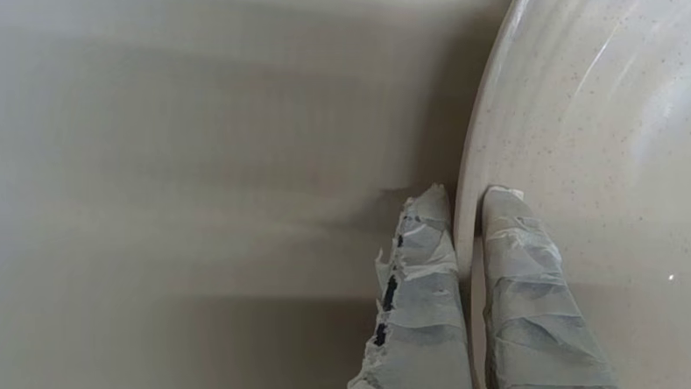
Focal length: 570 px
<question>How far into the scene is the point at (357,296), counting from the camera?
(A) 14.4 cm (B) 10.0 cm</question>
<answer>A</answer>
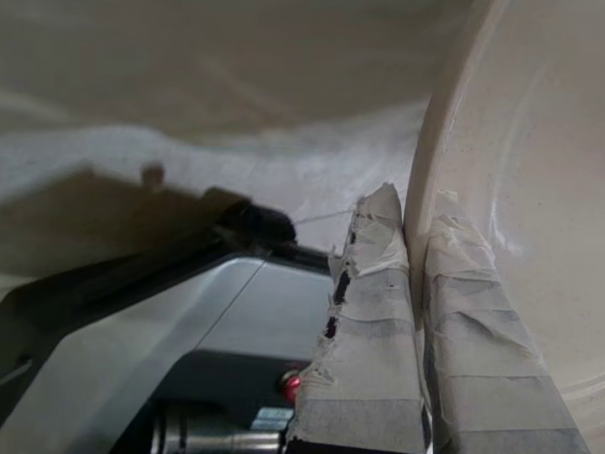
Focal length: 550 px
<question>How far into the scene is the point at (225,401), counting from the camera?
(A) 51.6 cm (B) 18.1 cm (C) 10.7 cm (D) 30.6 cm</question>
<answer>A</answer>
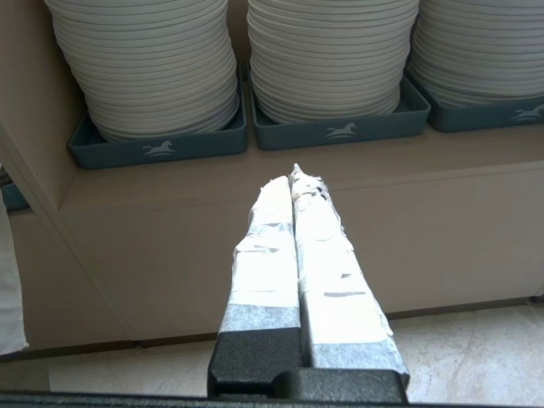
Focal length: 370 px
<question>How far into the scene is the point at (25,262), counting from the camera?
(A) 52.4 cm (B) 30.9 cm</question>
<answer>A</answer>
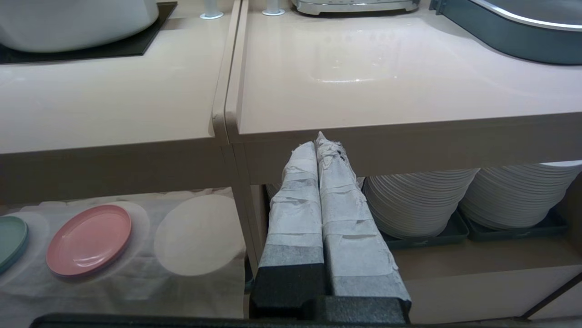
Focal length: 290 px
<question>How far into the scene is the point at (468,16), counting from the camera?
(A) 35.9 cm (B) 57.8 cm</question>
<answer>B</answer>
